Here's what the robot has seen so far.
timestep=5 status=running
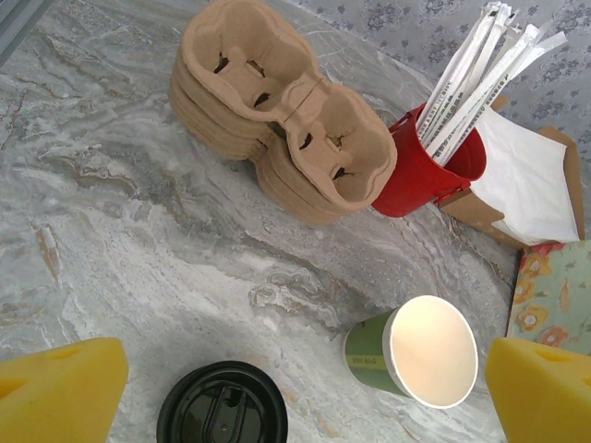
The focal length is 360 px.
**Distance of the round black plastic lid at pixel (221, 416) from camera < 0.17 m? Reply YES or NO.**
NO

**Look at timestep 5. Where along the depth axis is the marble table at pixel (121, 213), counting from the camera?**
0.346 m

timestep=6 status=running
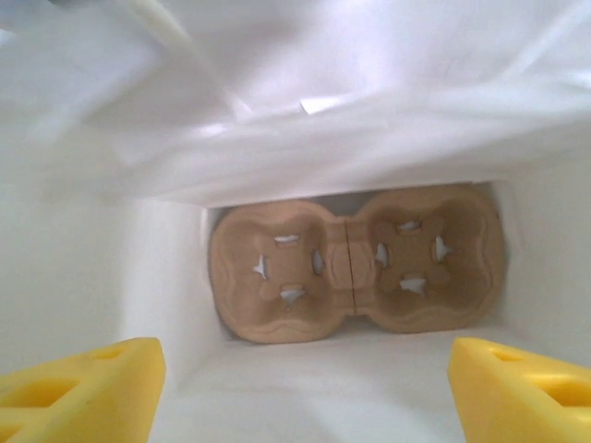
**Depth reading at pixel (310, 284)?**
0.306 m

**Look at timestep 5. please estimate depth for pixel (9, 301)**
0.291 m

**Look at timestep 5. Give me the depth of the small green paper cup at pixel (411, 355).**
0.332 m

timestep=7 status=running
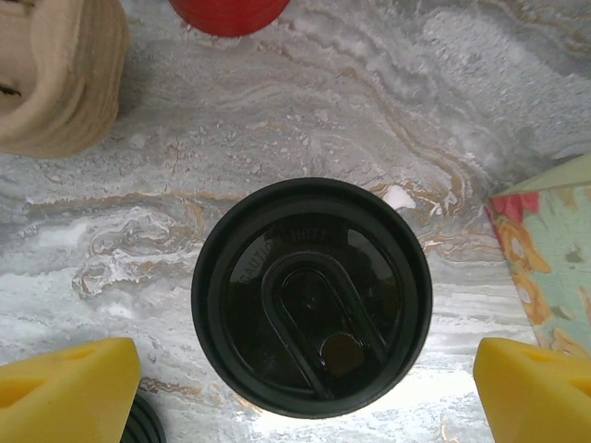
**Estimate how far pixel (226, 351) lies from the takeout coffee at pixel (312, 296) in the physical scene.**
0.035 m

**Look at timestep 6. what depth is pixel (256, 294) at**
0.304 m

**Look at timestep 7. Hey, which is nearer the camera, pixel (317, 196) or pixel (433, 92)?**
Pixel (317, 196)

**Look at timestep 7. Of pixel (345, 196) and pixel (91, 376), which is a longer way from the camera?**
Pixel (345, 196)

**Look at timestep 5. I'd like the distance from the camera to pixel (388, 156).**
0.348 m

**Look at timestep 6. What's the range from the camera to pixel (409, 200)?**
0.268 m

